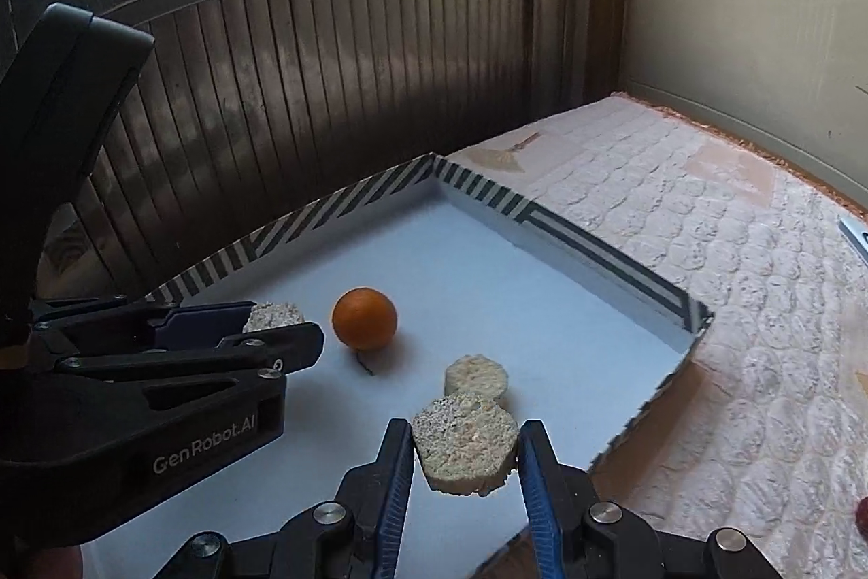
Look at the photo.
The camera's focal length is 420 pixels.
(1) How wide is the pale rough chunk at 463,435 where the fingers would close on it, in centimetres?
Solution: approx. 2.8 centimetres
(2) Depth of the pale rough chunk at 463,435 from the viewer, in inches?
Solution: approx. 4.5 inches
